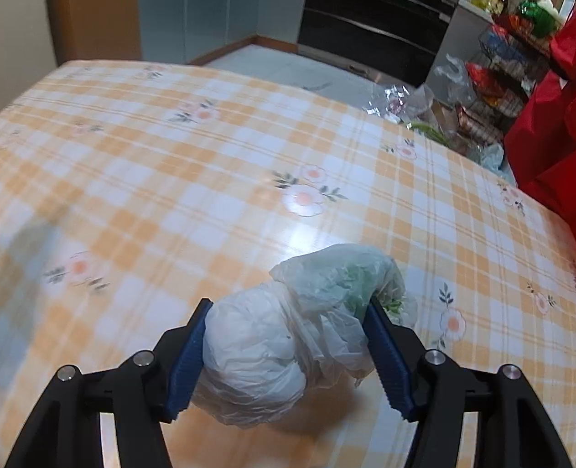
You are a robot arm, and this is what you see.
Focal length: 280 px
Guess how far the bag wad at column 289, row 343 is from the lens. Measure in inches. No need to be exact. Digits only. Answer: 4
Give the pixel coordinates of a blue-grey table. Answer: no blue-grey table in this image
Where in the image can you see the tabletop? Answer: column 207, row 179
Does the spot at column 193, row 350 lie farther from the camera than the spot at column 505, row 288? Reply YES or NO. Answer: NO
